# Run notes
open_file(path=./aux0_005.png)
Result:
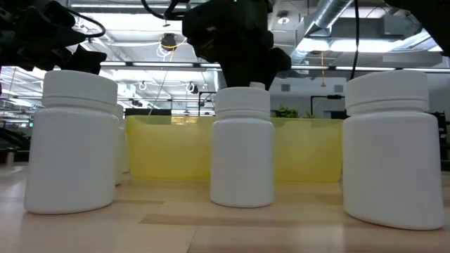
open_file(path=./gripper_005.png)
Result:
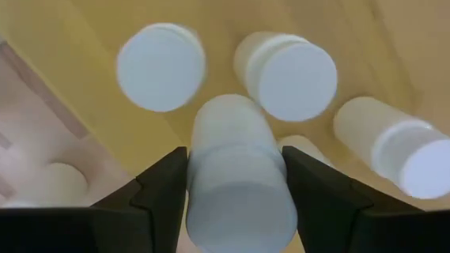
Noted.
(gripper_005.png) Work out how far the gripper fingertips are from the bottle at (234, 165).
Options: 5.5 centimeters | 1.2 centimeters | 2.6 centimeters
2.6 centimeters
